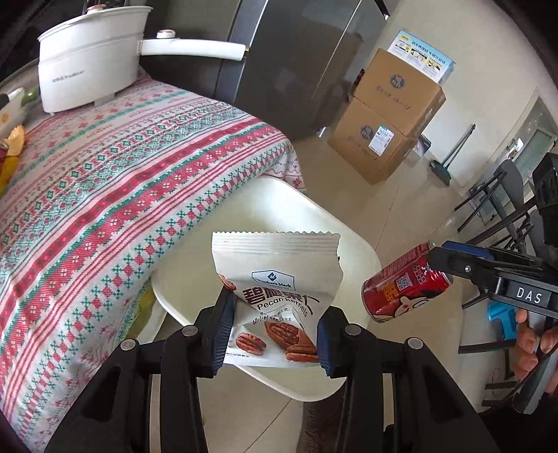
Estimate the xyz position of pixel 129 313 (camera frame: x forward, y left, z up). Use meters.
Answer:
(0.139, 0.118, -0.065)

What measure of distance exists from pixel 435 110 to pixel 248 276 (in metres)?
1.163

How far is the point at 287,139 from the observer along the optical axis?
0.941 ft

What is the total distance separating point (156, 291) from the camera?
6.43 inches

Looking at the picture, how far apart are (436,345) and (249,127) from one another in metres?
0.892

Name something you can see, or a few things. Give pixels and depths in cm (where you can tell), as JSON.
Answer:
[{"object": "can", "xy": [405, 288], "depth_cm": 15.3}, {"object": "white electric pot", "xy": [87, 66]}, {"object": "patterned tablecloth table", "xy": [105, 181], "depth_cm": 15.1}, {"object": "white bin", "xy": [307, 213], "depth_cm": 30.0}]

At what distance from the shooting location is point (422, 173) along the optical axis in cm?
150.6

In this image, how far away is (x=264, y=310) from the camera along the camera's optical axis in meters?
0.110

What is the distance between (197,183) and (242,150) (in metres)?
0.075

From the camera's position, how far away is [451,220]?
123.0 centimetres

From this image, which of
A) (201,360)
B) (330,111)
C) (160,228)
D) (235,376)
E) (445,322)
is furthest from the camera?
(330,111)

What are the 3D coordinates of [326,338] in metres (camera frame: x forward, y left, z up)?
(0.077, -0.021, -0.041)

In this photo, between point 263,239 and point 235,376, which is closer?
point 263,239

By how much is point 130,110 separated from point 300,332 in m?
0.350

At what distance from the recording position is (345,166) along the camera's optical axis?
3.151ft

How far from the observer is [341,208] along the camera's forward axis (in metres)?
0.743

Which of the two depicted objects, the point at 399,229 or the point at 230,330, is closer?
the point at 230,330

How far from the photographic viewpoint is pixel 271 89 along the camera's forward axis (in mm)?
474
